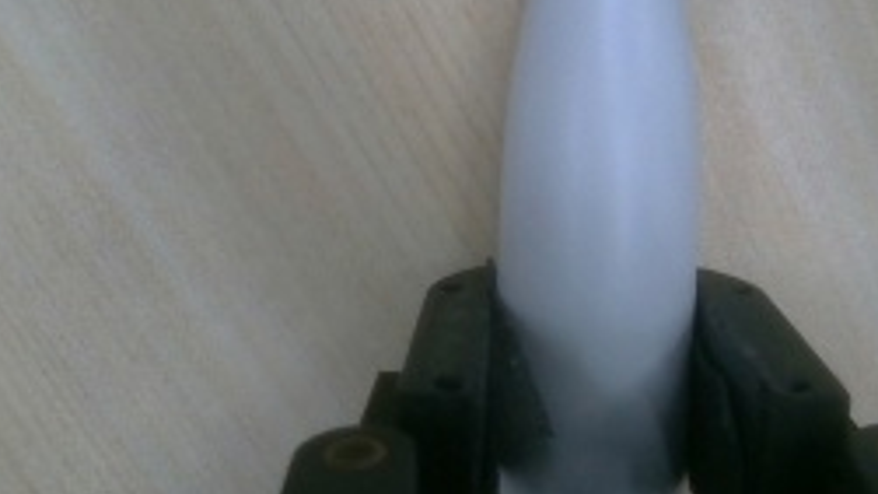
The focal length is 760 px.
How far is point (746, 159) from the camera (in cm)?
11.0
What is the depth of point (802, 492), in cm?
7.5
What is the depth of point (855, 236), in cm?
11.4
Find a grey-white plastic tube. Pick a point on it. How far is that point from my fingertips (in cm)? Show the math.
Where the fingertips would meet: pixel (575, 334), depth ≈ 11.2 cm
Grey-white plastic tube: pixel (596, 236), depth ≈ 8.2 cm
Forward = object depth − fingertip depth = 8.2 − 11.2 = -3.0 cm
Right of the fingertips ≈ 0.0 cm
Down from the fingertips ≈ -1.3 cm
Straight-line distance = √(forward² + right² + down²) = √((-3.0)² + 0.0² + (-1.3)²) = 3.3 cm
